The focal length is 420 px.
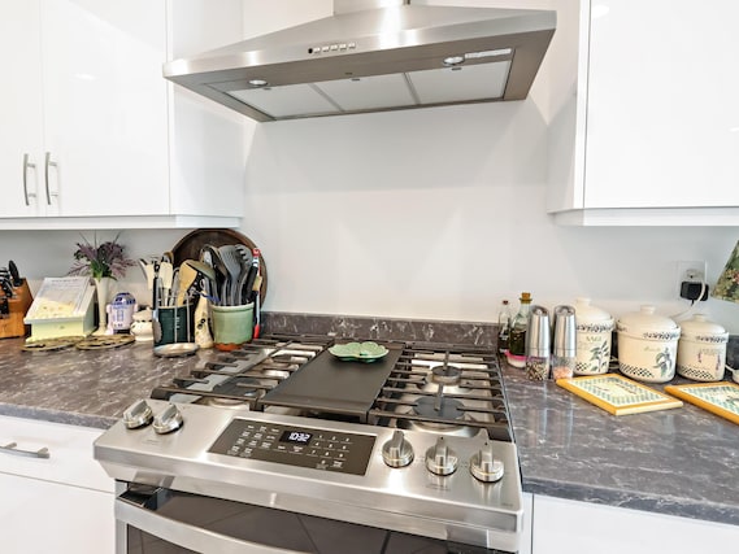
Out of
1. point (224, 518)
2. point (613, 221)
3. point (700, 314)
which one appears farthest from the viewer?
point (700, 314)

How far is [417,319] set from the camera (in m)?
1.42

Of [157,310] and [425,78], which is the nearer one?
[425,78]

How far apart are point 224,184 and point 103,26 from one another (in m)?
0.56

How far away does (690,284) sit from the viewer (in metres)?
1.18

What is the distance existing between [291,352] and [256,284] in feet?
1.06

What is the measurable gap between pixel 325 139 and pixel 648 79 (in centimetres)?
96

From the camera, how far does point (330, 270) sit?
1.53m

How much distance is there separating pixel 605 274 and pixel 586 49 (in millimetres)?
656

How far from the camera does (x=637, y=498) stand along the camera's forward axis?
638 millimetres

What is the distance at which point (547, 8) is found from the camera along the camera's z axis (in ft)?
4.19

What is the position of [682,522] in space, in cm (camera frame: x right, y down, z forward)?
(48, 37, 64)

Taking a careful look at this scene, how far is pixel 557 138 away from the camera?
3.84ft

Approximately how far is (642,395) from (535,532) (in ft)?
1.58

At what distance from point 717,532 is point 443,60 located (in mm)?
994

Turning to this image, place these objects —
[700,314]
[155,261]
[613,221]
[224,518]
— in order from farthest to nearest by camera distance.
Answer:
[155,261]
[700,314]
[613,221]
[224,518]

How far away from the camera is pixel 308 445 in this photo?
750 mm

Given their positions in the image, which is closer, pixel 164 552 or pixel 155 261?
pixel 164 552

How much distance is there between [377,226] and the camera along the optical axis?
1.47m

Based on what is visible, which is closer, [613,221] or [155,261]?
[613,221]

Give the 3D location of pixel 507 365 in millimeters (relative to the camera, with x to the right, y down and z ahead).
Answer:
(404, 260, 1238)

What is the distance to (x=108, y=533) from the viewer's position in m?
0.93

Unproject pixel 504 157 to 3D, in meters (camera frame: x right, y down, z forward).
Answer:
(0.43, -0.38, 1.34)
